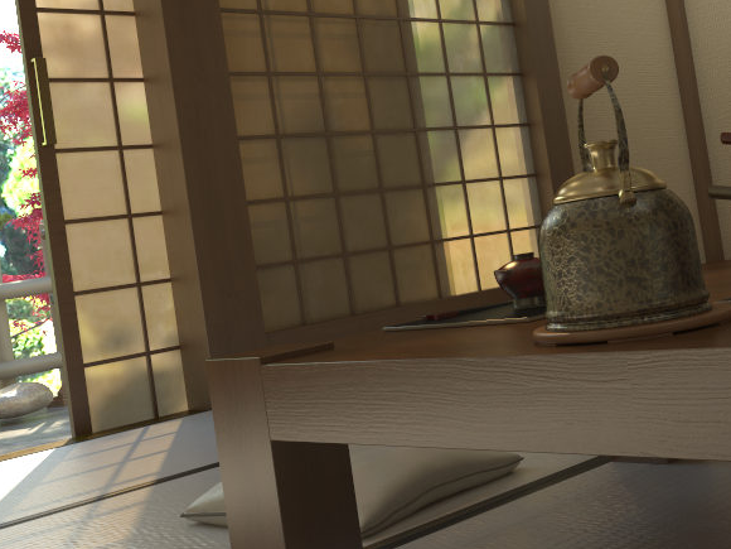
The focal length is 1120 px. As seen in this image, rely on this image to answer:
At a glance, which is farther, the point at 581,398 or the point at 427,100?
the point at 427,100

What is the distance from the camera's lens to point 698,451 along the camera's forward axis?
1.00 m

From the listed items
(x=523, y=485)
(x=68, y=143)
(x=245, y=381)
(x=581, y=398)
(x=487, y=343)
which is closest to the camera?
(x=581, y=398)

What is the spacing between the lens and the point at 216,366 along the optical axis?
1569 millimetres

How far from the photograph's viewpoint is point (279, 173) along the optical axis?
14.4 ft

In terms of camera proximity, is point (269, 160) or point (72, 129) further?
point (269, 160)

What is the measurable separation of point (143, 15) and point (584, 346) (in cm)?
330

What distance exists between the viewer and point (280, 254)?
4.37 meters

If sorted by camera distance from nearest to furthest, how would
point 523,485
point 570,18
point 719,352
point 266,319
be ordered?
point 719,352
point 523,485
point 266,319
point 570,18

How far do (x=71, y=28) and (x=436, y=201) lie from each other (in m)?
1.77

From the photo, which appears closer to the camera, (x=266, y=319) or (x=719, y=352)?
(x=719, y=352)

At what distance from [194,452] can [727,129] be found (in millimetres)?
4187

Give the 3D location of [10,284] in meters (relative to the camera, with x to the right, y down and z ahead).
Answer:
(-1.99, 0.05, 6.37)

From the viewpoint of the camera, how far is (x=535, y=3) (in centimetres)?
539

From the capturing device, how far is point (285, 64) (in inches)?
176

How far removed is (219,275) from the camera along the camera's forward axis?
4.07m

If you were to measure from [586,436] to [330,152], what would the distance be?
11.7ft

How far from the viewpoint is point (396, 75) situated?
4850 mm

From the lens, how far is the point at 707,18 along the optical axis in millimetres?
6178

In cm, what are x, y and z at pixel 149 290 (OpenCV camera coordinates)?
(-79, 6, 411)

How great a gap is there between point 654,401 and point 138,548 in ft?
4.22

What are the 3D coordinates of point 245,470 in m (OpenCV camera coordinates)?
(-0.16, 0.26, 1.54)

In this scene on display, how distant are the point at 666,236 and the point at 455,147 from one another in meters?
3.96
